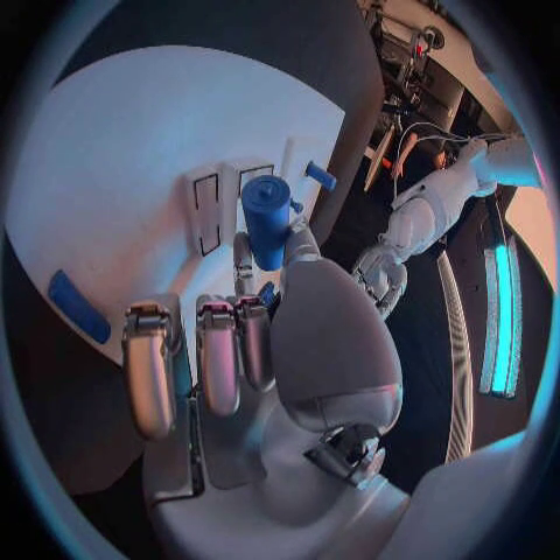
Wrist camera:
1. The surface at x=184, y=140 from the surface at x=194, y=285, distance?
10.8 centimetres
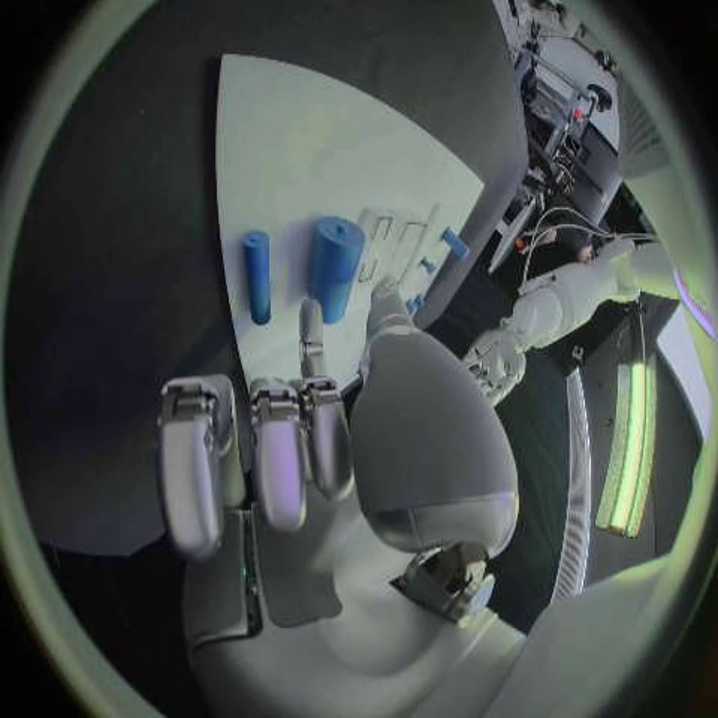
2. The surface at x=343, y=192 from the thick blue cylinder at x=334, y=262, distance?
4.4 centimetres
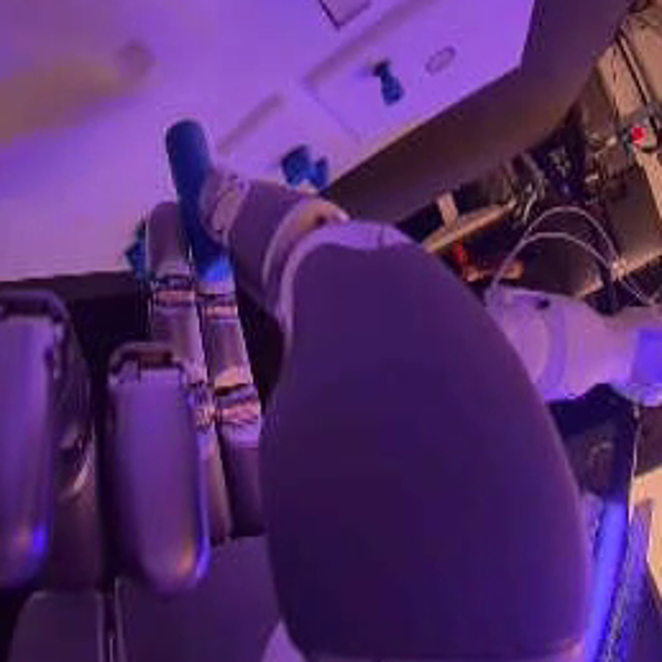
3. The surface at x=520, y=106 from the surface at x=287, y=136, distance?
32.9 centimetres
